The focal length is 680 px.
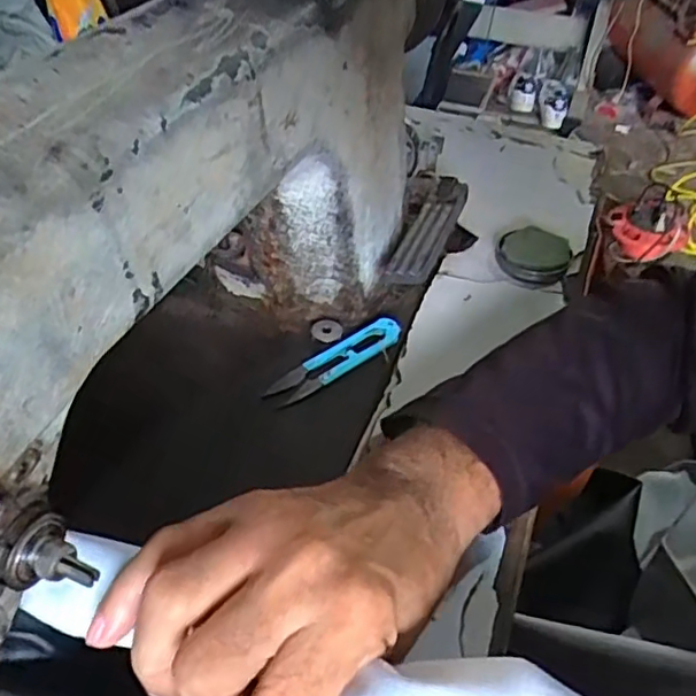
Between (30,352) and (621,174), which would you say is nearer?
(30,352)

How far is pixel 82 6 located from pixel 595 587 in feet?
2.94

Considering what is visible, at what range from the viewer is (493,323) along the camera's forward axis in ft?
1.51

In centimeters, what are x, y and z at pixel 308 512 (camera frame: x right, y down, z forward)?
(-1.5, 6.3, 25.9)

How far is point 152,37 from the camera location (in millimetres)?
236

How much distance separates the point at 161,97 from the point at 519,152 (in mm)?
474

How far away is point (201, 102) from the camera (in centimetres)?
23.2

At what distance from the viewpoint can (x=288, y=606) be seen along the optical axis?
22.6 cm

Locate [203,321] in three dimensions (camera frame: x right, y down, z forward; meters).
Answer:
(-0.100, -0.019, 0.469)

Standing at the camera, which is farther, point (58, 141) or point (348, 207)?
point (348, 207)

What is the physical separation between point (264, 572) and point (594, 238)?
1.371 ft

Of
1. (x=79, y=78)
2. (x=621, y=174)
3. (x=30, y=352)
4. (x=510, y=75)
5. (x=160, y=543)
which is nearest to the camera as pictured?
(x=30, y=352)

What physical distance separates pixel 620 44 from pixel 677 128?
388 mm

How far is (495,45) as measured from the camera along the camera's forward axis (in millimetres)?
2316

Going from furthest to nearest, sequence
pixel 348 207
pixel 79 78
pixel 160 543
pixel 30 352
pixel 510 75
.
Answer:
1. pixel 510 75
2. pixel 348 207
3. pixel 160 543
4. pixel 79 78
5. pixel 30 352

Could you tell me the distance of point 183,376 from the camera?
425mm

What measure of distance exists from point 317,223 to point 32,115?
215 mm

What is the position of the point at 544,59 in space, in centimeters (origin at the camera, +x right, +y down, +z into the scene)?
(66.4, -97.4, 228.0)

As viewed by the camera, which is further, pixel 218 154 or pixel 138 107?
pixel 218 154

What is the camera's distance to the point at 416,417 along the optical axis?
339 mm

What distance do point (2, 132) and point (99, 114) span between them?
29mm

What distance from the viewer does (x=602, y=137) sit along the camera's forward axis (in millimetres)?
2308

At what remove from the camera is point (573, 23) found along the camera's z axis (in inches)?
84.10
